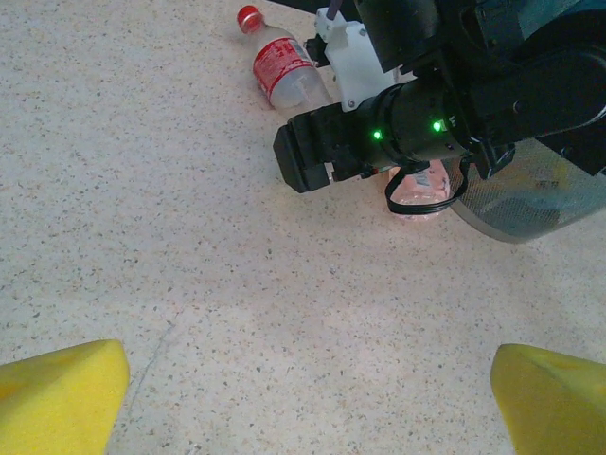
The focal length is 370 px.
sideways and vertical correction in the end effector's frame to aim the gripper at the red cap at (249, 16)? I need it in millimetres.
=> Shift 71 millimetres left and 97 millimetres up.
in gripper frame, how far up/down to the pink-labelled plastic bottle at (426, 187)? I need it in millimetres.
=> Move the gripper 61 millimetres down.
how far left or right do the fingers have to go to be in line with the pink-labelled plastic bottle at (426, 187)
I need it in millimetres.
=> My estimate is 119 millimetres right.
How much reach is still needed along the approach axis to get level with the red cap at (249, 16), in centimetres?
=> Approximately 42 centimetres.
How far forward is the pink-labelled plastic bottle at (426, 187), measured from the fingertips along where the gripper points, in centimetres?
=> 29 centimetres or so.
